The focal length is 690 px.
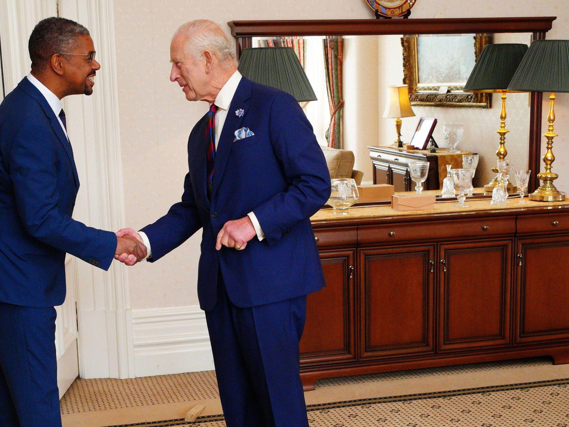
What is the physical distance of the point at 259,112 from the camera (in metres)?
2.19

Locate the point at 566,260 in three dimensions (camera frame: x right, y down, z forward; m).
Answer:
(1.58, 0.26, 3.86)

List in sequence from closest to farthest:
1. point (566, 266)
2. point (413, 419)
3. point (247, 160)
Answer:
point (247, 160) → point (413, 419) → point (566, 266)

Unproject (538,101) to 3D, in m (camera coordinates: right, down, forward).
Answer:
(1.53, -0.67, 4.14)

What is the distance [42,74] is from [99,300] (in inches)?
74.7

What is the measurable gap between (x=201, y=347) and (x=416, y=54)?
211cm

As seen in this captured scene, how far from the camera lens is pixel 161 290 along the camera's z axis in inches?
158

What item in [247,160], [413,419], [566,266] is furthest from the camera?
[566,266]

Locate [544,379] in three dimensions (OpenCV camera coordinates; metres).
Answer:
(1.41, 0.90, 3.74)

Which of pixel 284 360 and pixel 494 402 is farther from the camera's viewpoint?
pixel 494 402

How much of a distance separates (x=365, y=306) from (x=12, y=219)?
79.5 inches

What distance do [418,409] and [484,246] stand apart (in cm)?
97

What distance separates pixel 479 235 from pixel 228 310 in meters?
1.92

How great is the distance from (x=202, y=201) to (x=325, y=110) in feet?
5.71

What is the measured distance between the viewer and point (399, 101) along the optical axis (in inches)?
158

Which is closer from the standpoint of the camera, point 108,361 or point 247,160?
point 247,160

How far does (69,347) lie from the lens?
12.4 ft

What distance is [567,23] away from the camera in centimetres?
417

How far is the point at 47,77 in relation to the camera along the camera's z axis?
230 cm

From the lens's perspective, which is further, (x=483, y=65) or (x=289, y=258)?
(x=483, y=65)

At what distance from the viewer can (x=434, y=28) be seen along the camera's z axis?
13.1 ft

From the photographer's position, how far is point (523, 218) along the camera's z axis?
3761 mm

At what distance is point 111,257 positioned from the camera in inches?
93.7
